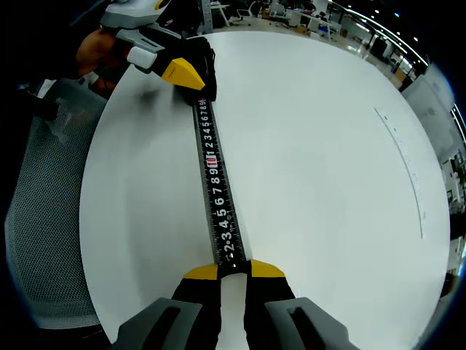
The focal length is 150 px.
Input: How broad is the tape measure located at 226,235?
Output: Roughly 2.2 centimeters
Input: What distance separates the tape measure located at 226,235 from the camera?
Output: Roughly 11.0 centimeters
